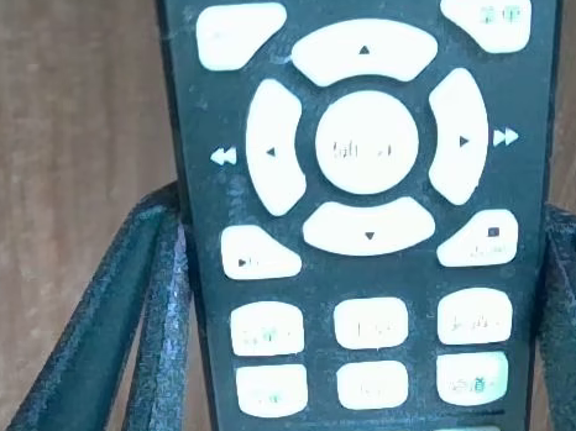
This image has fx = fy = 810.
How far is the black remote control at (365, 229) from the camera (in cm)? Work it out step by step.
Real span ≈ 4.6 cm
Endpoints: (190, 229), (542, 229)
Span in the image = 542 - 190 = 352 px
Distance = focal length * real span / span in the image = 810 * 4.6 / 352 = 10.6 cm
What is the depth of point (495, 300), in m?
0.11
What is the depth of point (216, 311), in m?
0.11
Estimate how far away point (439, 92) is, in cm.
10.0
